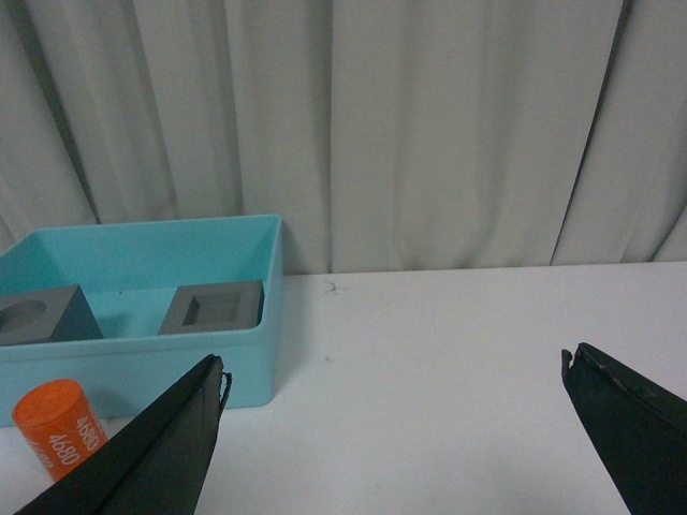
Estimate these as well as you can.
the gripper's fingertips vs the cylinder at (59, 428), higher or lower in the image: Higher
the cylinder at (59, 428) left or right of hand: Left
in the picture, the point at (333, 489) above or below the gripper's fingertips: Below
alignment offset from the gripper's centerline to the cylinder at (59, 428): Left by 21.9 cm, down by 19.4 cm
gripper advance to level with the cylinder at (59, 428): 13.3 cm
